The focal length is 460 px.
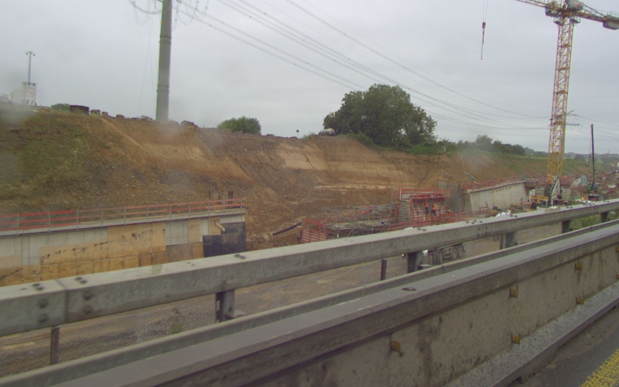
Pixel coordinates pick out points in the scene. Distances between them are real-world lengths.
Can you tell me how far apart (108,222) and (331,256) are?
25.1 m

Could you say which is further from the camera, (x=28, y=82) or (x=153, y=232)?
(x=28, y=82)

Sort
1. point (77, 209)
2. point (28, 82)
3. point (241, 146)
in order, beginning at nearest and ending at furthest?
point (77, 209), point (28, 82), point (241, 146)

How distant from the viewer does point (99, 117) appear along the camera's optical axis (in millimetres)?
49174

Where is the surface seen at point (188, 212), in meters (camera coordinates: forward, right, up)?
(40.55, -10.95, -1.67)

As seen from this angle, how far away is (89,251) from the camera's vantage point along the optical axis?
34.9 meters

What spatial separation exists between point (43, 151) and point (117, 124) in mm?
17514

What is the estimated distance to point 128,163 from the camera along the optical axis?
44785 mm

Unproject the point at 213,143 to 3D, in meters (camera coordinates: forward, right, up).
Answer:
(69.97, -15.04, 7.61)

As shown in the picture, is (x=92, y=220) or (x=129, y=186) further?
(x=129, y=186)

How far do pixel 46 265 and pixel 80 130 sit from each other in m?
18.2

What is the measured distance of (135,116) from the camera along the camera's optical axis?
6263 cm

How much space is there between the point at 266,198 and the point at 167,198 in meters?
23.8

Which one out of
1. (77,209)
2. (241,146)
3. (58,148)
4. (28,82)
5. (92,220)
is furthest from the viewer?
(241,146)

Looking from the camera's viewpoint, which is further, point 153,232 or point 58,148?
point 58,148

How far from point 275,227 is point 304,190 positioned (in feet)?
64.8

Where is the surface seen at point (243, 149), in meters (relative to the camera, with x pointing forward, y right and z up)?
(76.86, -11.26, 7.25)

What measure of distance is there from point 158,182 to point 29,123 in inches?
548

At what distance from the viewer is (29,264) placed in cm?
3189

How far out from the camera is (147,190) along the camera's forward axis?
4263cm

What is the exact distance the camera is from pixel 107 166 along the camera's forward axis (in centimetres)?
4271

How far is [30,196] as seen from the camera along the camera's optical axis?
3572cm

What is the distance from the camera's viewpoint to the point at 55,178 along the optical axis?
125ft
